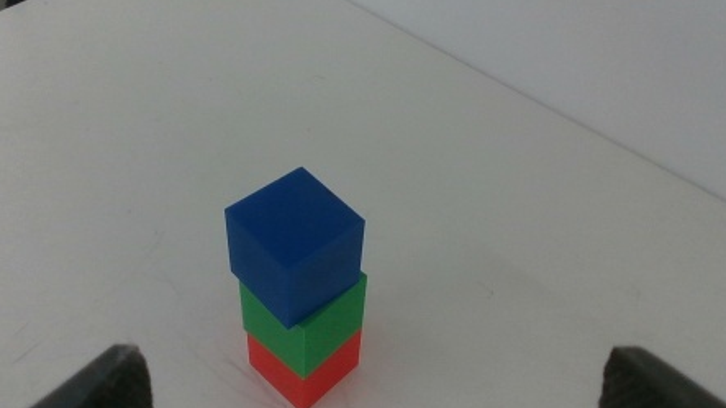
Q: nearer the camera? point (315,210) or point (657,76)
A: point (315,210)
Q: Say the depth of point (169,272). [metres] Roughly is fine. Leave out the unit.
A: 0.52
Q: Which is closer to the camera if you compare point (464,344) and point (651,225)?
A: point (464,344)
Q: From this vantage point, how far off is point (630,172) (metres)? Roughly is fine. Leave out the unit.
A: 0.64
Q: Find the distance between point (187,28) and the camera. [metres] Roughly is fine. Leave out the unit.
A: 0.71
